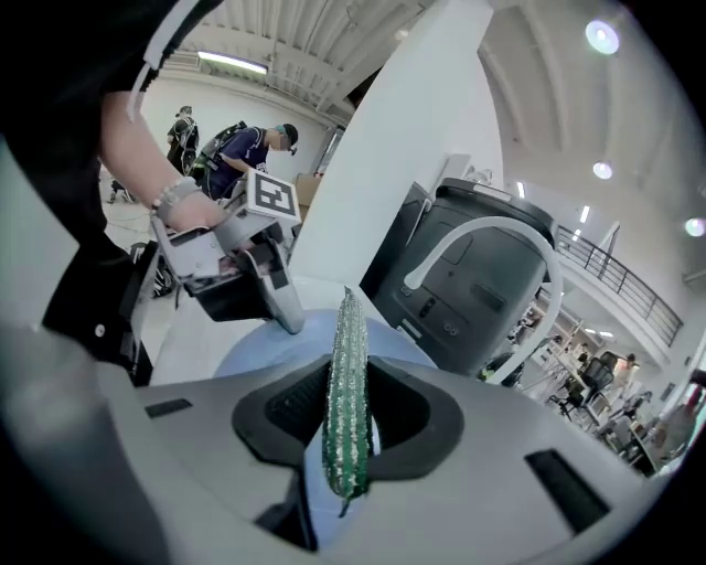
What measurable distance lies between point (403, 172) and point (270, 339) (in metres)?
0.609

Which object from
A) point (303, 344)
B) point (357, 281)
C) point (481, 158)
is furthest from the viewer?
point (481, 158)

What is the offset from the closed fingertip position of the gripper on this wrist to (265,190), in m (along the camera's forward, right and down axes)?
(0.051, -0.089, -0.147)

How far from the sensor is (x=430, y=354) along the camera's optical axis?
0.558m

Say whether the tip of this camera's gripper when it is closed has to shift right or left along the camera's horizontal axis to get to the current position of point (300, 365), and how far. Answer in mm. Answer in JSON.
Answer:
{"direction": "left", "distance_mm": 23}

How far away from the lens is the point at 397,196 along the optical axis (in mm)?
547

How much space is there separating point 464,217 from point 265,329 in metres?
0.692

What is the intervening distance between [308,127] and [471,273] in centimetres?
289.8

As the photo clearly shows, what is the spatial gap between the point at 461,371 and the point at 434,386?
0.616 meters

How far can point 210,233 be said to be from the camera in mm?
121

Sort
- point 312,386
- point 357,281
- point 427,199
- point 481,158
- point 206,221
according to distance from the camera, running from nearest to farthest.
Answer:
point 312,386, point 206,221, point 357,281, point 427,199, point 481,158

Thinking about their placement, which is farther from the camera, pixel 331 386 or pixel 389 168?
pixel 389 168

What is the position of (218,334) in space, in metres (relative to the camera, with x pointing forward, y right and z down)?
(0.220, -0.221, 0.097)

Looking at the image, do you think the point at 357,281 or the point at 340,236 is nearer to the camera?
the point at 340,236

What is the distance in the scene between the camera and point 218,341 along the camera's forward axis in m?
0.212

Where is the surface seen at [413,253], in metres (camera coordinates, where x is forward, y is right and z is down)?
(0.697, 0.262, -0.099)

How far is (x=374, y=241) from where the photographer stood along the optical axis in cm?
60.2

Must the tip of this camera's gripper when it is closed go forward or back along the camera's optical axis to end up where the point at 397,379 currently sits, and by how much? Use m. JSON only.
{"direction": "back", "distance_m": 0.035}

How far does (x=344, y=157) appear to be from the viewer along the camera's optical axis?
474 millimetres

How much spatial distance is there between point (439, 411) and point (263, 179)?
0.237 m

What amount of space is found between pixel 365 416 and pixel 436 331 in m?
0.595

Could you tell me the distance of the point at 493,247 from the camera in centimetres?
45.1

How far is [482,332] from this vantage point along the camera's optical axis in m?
0.453

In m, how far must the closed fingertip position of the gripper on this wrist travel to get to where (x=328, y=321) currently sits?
0.114

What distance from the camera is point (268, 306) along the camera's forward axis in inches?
6.67

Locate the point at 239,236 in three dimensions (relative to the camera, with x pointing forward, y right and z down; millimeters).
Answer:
(129, -101, -35)

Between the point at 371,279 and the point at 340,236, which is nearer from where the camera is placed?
the point at 340,236
